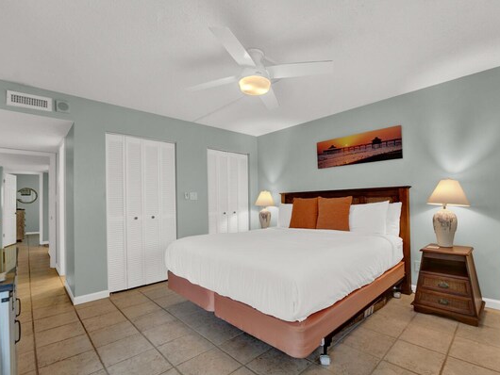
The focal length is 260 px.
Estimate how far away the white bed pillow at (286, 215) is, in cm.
418.9
